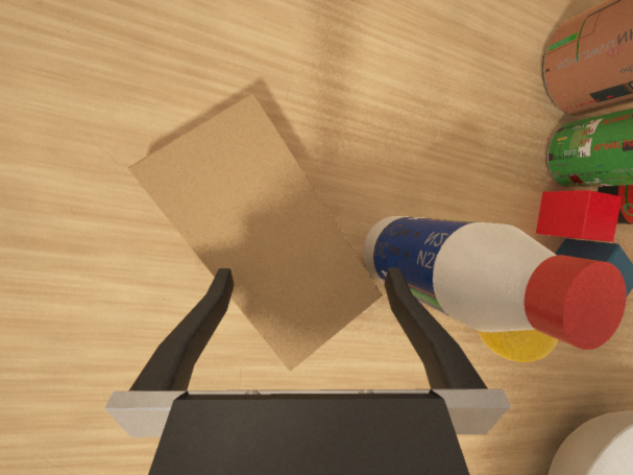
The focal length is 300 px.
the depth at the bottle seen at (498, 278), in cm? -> 11.8 cm
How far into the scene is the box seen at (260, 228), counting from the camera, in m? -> 0.164 m
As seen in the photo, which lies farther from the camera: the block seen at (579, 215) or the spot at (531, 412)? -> the spot at (531, 412)
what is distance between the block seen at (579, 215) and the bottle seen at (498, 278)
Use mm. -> 169 mm
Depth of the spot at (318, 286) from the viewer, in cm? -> 17.7 cm
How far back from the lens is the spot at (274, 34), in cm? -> 17.9 cm
